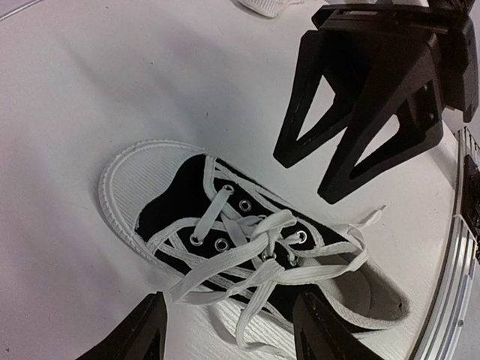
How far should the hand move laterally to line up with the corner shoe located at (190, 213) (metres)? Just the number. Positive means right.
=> -0.028
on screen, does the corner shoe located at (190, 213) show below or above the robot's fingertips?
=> above
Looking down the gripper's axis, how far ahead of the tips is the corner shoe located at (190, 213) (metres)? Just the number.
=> 0.071
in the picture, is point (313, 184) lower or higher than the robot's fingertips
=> higher
